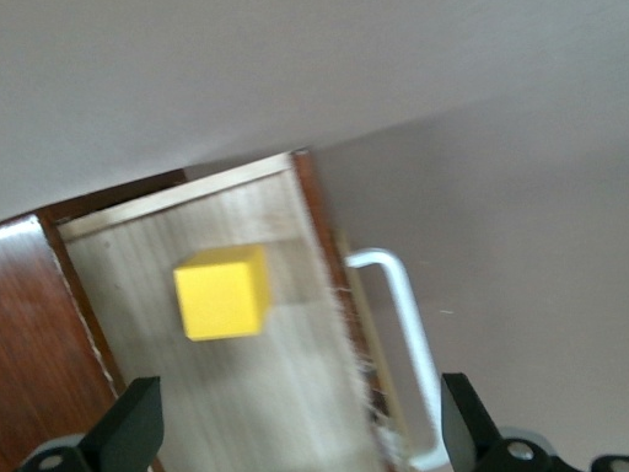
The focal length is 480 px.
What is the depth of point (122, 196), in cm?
32.4
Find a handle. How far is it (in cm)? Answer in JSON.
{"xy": [435, 457], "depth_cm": 48.7}
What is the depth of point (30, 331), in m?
0.261
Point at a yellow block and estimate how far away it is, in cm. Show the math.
Position in the image: (222, 288)
Opposite edges: (179, 298), (268, 287)
Apparent size = √((268 − 179)² + (298 − 287)²) = 90 px
Actual size ≈ 5.3 cm
Distance = focal length × actual size ÷ apparent size = 480 × 5.3 ÷ 90 = 28.3 cm
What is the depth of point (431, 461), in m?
0.489
